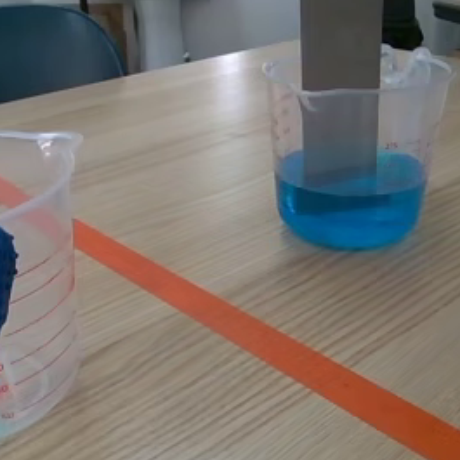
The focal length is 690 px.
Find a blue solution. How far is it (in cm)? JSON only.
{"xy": [370, 210], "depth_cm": 33.6}
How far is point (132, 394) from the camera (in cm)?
25.5
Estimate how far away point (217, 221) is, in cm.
39.1
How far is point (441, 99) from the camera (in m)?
0.33
